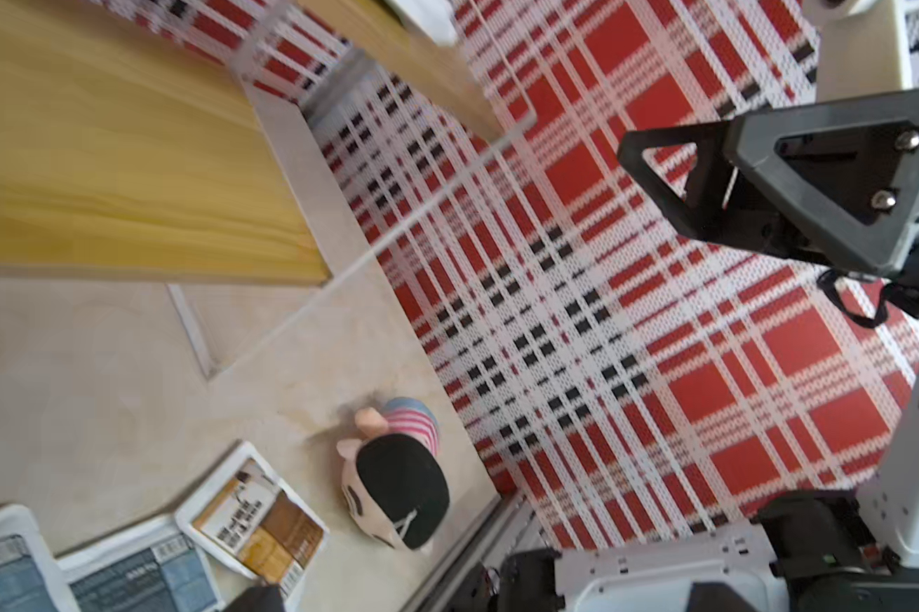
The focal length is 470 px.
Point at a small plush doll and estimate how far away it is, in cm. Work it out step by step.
Position in the image: (395, 487)
Opposite edges: (381, 407), (404, 547)
Span in the image = √((404 − 381)² + (547 − 407)²) = 142 px
True span ≈ 14.7 cm
Distance from the camera = focal length × true span ÷ span in the image = 470 × 14.7 ÷ 142 = 48.7 cm
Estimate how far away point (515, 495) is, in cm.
79.2
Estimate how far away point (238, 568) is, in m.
0.361
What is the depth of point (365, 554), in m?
0.485
